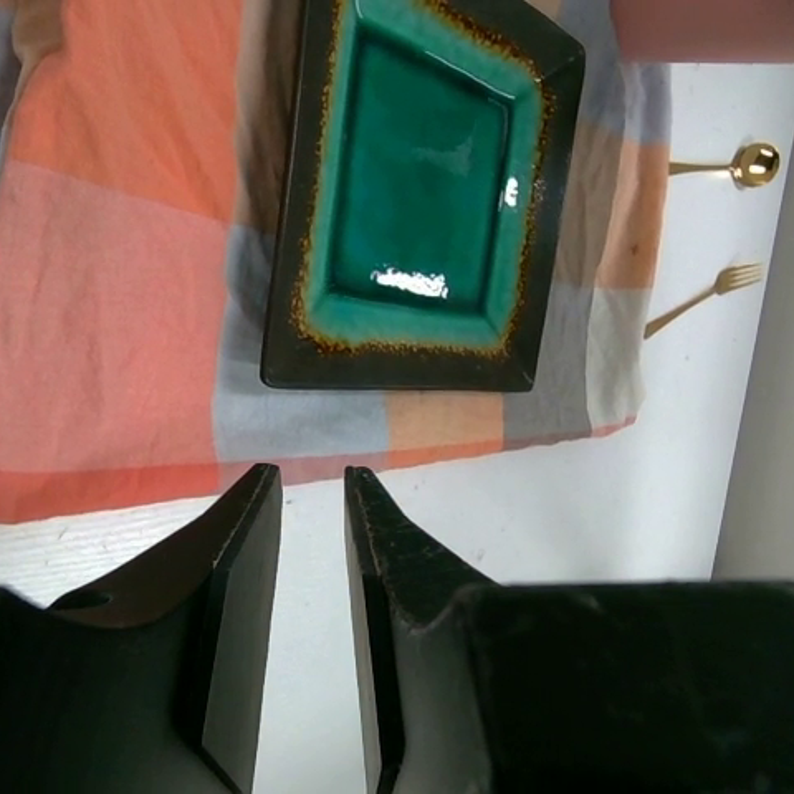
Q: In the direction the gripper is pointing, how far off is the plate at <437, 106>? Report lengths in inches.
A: about 9.6 inches
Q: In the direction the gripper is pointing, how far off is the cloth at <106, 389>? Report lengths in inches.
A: about 3.1 inches
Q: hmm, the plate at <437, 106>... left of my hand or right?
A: right
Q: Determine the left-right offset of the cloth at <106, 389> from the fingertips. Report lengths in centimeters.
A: left 8.0 centimeters
